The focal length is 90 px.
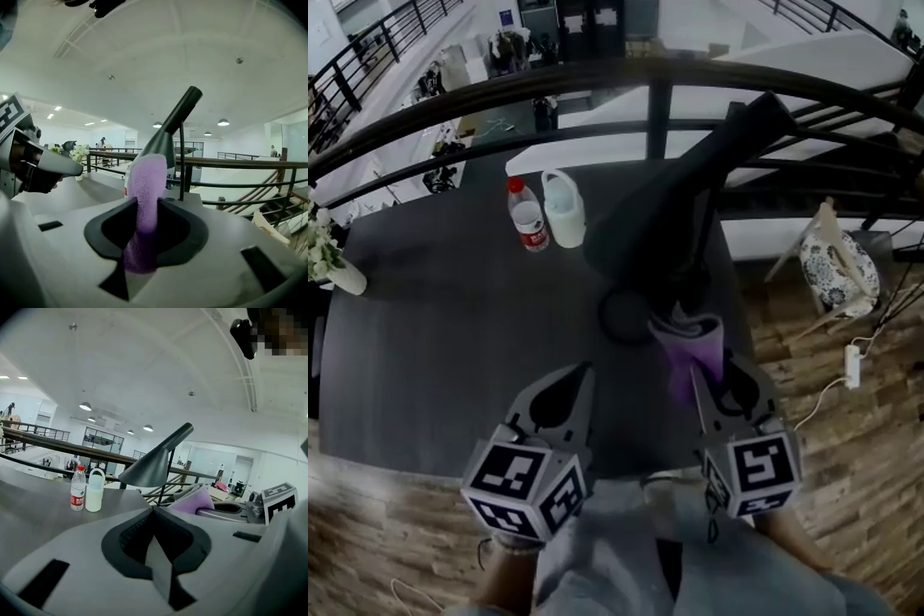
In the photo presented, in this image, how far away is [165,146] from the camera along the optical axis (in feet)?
0.745

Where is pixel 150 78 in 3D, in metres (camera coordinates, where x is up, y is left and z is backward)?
(2.449, 0.094, -2.406)

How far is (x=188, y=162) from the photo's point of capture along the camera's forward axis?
2.437 feet

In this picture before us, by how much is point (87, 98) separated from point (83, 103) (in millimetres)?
187

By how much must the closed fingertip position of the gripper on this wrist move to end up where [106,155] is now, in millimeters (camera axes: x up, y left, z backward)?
(37, 567, -920)

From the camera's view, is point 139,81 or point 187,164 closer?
point 187,164

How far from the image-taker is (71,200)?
15.78 inches

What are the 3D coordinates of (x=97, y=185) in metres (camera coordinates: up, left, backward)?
(-0.271, 0.471, -0.661)

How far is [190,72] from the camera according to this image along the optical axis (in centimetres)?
208.6

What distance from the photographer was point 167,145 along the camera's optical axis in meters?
0.229

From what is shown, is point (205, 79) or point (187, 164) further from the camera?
point (205, 79)

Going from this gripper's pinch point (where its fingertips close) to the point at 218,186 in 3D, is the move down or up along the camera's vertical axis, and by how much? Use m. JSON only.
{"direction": "down", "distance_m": 0.234}

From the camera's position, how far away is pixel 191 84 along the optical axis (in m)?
2.542

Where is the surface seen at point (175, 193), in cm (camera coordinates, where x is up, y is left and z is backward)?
(-29.9, -16.1, -64.1)

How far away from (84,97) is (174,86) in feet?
10.031

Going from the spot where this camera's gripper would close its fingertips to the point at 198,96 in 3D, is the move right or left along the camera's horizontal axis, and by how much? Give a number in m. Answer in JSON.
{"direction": "right", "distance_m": 0.133}

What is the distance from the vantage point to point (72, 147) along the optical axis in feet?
3.205

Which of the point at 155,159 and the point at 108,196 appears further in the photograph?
the point at 108,196

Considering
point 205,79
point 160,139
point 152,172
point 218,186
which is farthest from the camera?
point 205,79

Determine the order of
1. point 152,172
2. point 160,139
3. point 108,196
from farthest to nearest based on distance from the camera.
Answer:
point 108,196
point 160,139
point 152,172

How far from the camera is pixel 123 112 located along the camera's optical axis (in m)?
3.589

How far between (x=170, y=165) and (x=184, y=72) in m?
3.276

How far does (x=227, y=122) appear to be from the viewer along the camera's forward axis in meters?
3.134

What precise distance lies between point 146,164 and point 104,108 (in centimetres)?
366.9

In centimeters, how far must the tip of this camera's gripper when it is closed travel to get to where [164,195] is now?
56.7

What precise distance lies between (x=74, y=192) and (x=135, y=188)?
0.720 m

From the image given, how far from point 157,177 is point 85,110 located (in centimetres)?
346.9
